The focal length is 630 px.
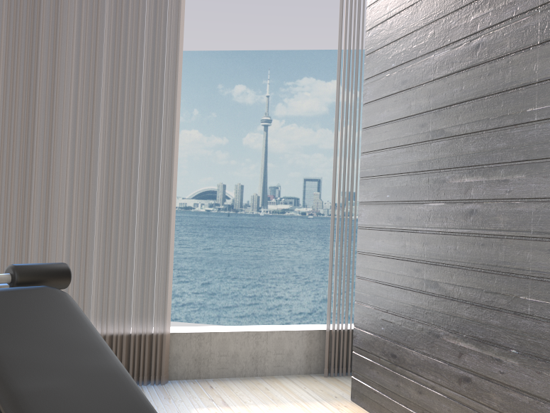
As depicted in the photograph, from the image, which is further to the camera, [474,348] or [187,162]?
[187,162]

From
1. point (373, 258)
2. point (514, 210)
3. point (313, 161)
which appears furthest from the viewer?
point (313, 161)

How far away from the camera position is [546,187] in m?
1.98

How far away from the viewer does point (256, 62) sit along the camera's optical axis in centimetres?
3350

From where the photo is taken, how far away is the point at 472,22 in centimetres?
239

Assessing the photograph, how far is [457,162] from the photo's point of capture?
8.00ft

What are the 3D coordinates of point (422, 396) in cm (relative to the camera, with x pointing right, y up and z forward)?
(61, -78, 259)

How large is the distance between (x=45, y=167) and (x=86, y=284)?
2.07 ft

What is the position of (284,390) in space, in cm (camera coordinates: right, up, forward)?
(5, -98, 335)

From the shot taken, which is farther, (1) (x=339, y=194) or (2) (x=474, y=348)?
(1) (x=339, y=194)

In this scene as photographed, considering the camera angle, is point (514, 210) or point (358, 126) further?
point (358, 126)

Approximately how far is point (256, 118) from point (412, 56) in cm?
3092

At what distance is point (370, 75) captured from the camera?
3173 millimetres

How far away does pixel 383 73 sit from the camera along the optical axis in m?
3.05

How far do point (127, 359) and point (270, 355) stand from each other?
81 cm

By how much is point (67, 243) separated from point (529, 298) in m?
2.23

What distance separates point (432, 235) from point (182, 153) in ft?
106

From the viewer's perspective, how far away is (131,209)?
10.9ft

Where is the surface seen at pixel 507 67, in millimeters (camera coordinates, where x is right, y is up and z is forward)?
(810, 484, 2188)

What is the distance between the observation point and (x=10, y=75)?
10.3 feet

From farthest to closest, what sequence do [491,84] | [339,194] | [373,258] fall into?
[339,194]
[373,258]
[491,84]

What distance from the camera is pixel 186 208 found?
3404 centimetres

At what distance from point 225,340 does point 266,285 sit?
1169 inches
